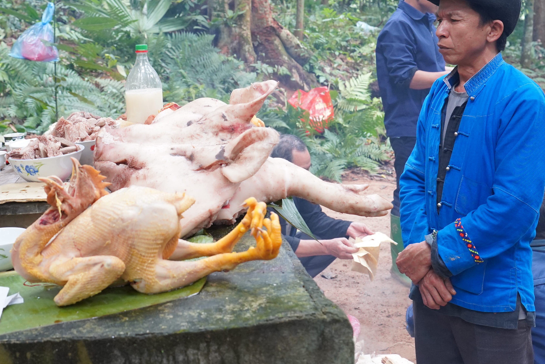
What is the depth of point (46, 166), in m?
1.779
